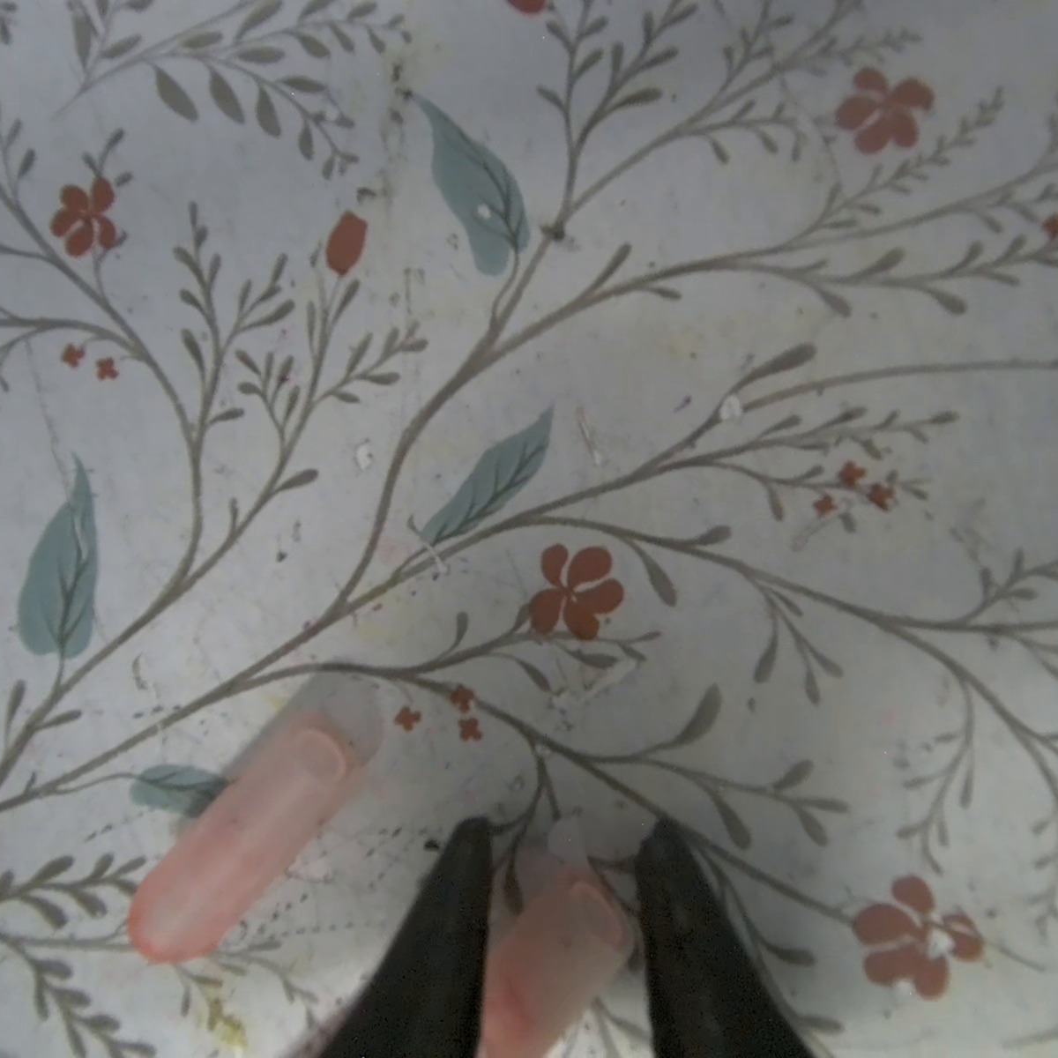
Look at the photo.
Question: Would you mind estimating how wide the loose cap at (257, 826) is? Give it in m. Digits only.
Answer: 0.017

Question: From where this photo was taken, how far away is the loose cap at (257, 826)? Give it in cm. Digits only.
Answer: 9.9

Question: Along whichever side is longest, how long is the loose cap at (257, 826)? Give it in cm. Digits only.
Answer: 5.7

